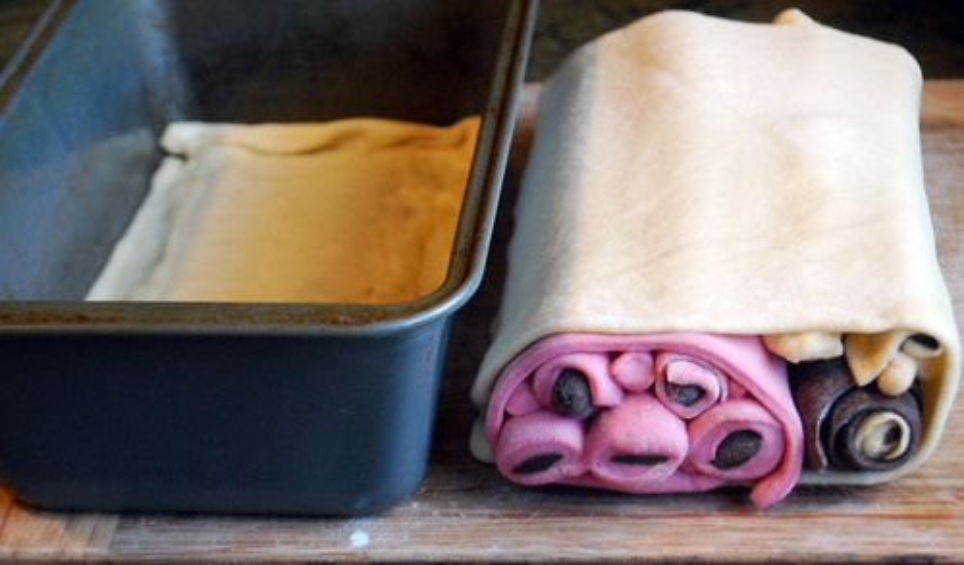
Between the rolled dough log at [731, 199] and the pink dough swirl at [648, 415], the distance is 0.064 m.
Between pixel [20, 444] and pixel [355, 66], the distance is 0.183 m.
Between pixel [209, 87] and pixel [12, 188], the distance is 0.100 m.
Looking through the camera, pixel [209, 87] is about 0.526 m away.
The distance from the camera to the pink dough swirl at [648, 415] comes out to 0.388 m.
Depth comparison of pixel [355, 66] and the rolled dough log at [731, 199]: the farther is pixel [355, 66].
